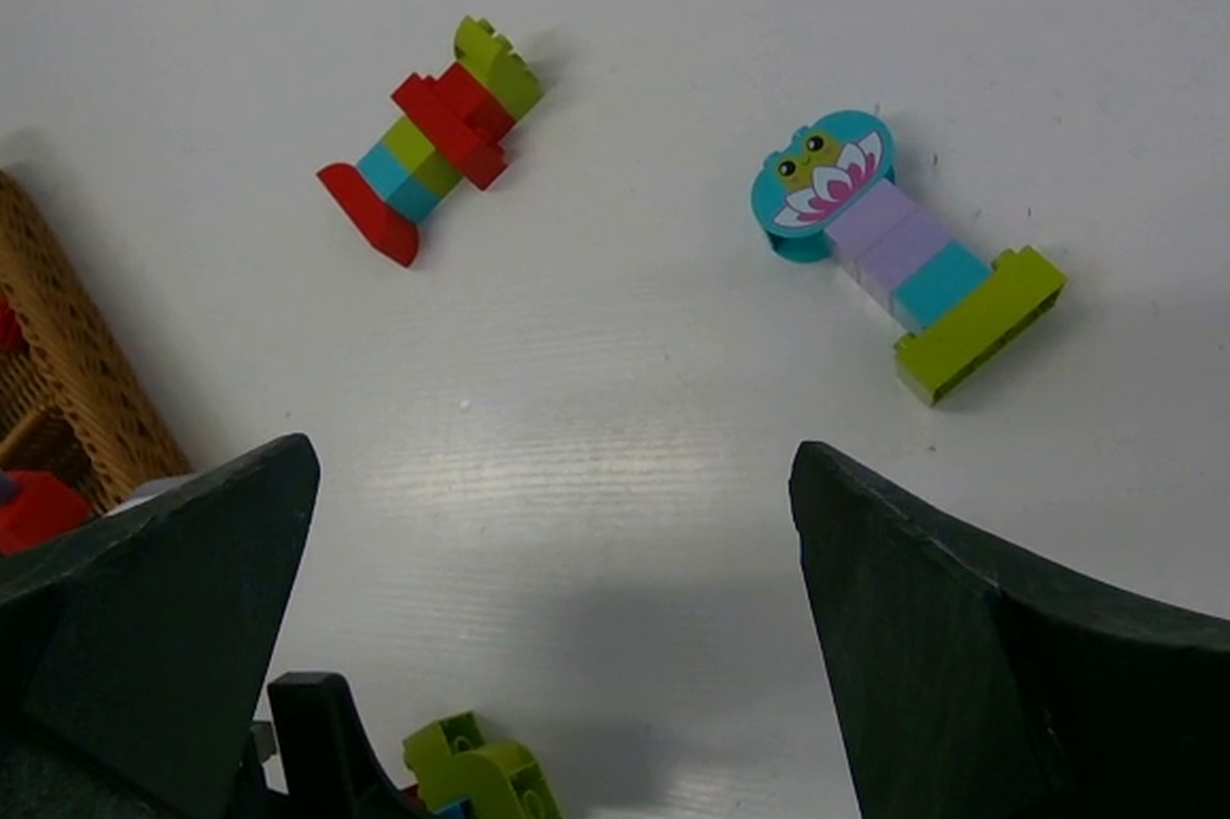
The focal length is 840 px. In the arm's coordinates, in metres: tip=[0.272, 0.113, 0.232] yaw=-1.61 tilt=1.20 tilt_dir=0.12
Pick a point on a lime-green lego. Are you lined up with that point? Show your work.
Lime-green lego: at (936, 359)
Spot straight below the gripper: (777, 544)
Offset right in the image ≈ 0.069 m
Offset up in the image ≈ 0.062 m
Image right, in the arm's axes = (cos(yaw), sin(yaw)) = (cos(-1.61), sin(-1.61)) = (-0.039, -0.999)
Image up, in the arm's axes = (-sin(yaw), cos(yaw)) = (0.999, -0.039)
Move = offset right × image right + offset up × image up = 0.069 × (-0.039, -0.999) + 0.062 × (0.999, -0.039) = (0.059, -0.071) m
New position = tip + move = (0.272, 0.113) + (0.059, -0.071) = (0.331, 0.042) m
Length of the move = √(0.059² + (-0.071)²) = 0.092 m
Lined up (within 0.02 m)? 0.092 ≥ 0.02, so no
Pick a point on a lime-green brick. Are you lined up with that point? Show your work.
Lime-green brick: at (403, 138)
Spot straight below the gripper: (777, 544)
Offset right in the image ≈ -0.166 m
Offset up in the image ≈ 0.203 m
Image right, in the arm's axes = (cos(yaw), sin(yaw)) = (cos(-1.61), sin(-1.61)) = (-0.039, -0.999)
Image up, in the arm's axes = (-sin(yaw), cos(yaw)) = (0.999, -0.039)
Move = offset right × image right + offset up × image up = -0.166 × (-0.039, -0.999) + 0.203 × (0.999, -0.039) = (0.209, 0.158) m
New position = tip + move = (0.272, 0.113) + (0.209, 0.158) = (0.481, 0.271) m
Length of the move = √(0.209² + 0.158²) = 0.262 m
Lined up (within 0.02 m)? 0.262 ≥ 0.02, so no
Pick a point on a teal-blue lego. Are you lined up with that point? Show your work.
Teal-blue lego: at (955, 270)
Spot straight below the gripper: (777, 544)
Offset right in the image ≈ 0.079 m
Offset up in the image ≈ 0.095 m
Image right, in the arm's axes = (cos(yaw), sin(yaw)) = (cos(-1.61), sin(-1.61)) = (-0.039, -0.999)
Image up, in the arm's axes = (-sin(yaw), cos(yaw)) = (0.999, -0.039)
Move = offset right × image right + offset up × image up = 0.079 × (-0.039, -0.999) + 0.095 × (0.999, -0.039) = (0.092, -0.083) m
New position = tip + move = (0.272, 0.113) + (0.092, -0.083) = (0.364, 0.030) m
Length of the move = √(0.092² + (-0.083)²) = 0.124 m
Lined up (within 0.02 m)? 0.124 ≥ 0.02, so no
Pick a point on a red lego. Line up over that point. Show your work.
Red lego: at (45, 510)
Spot straight below the gripper: (777, 544)
Offset right in the image ≈ -0.153 m
Offset up in the image ≈ -0.002 m
Image right, in the arm's axes = (cos(yaw), sin(yaw)) = (cos(-1.61), sin(-1.61)) = (-0.039, -0.999)
Image up, in the arm's axes = (-sin(yaw), cos(yaw)) = (0.999, -0.039)
Move = offset right × image right + offset up × image up = -0.153 × (-0.039, -0.999) + (-0.002) × (0.999, -0.039) = (0.004, 0.153) m
New position = tip + move = (0.272, 0.113) + (0.004, 0.153) = (0.276, 0.266) m
Length of the move = √(0.004² + 0.153²) = 0.153 m
Already lined up (within 0.02 m)? 0.153 ≥ 0.02, so no
